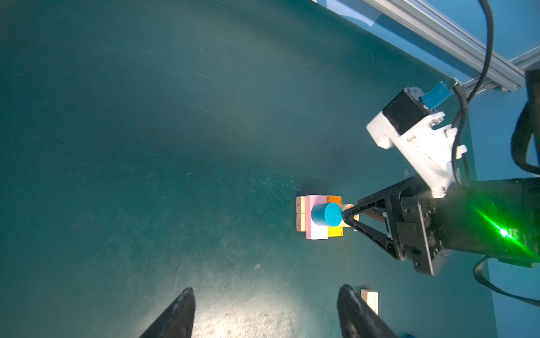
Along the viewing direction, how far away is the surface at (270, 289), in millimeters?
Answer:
Approximately 266 millimeters
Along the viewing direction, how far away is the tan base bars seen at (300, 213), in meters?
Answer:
Approximately 0.287 meters
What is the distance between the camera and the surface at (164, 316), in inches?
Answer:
Approximately 2.9 inches
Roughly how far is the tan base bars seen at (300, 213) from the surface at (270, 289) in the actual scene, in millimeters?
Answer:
Approximately 108 millimeters
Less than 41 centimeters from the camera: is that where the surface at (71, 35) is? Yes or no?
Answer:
Yes
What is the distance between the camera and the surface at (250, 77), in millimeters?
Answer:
Approximately 298 millimeters
